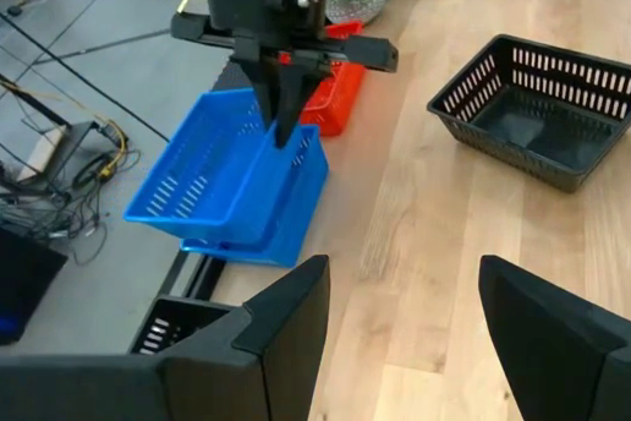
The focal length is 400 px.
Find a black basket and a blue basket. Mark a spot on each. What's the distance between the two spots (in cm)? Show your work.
Black basket: at (542, 102), depth: about 39.3 cm
Blue basket: at (210, 193), depth: about 41.8 cm
Gap in the image plane: about 35.2 cm
Depth gap = 41.8 - 39.3 = 2.5 cm
Straight-line distance = sqrt(gap in the image plane^2 + depth gap^2) = sqrt(35.2^2 + 2.5^2) = 35.3 cm
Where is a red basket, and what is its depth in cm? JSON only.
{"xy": [329, 105], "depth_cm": 43.7}
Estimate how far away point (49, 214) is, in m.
2.288
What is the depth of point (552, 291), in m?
0.080
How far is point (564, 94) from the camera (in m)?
0.373
